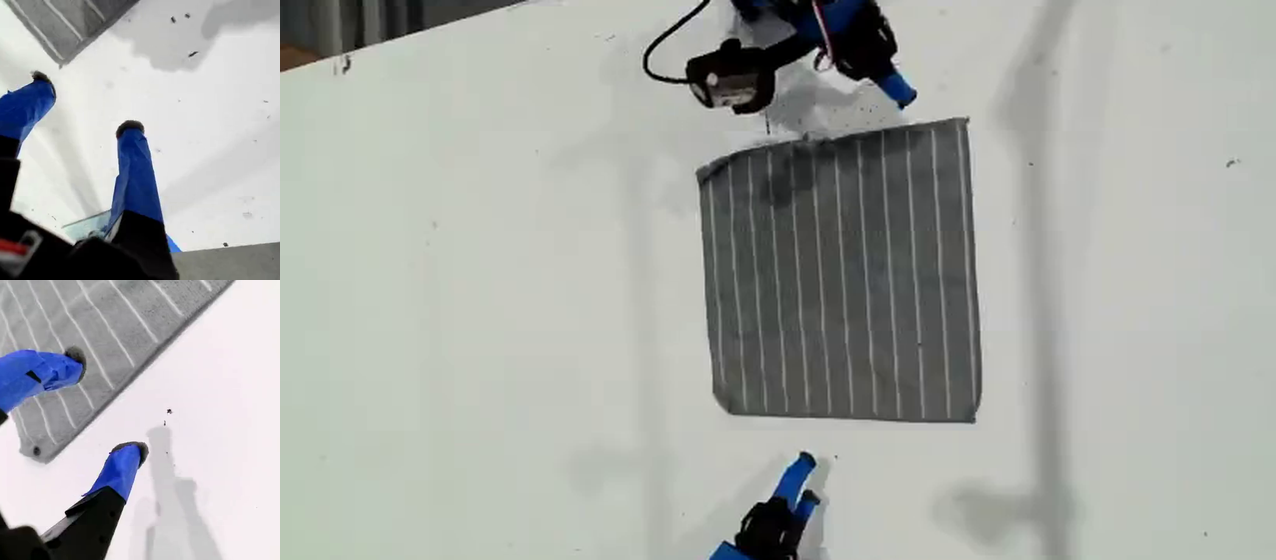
Question: Report the depth value at point (255,479). Tell me briefly.
Answer: 15.2 cm.

Question: How far does the camera sit from point (196,366)? Tell me briefly.
Answer: Roughly 19.2 cm from the viewpoint.

Question: Would the towel near (110,319) be more than 60 cm from the camera in this shot?
Answer: no

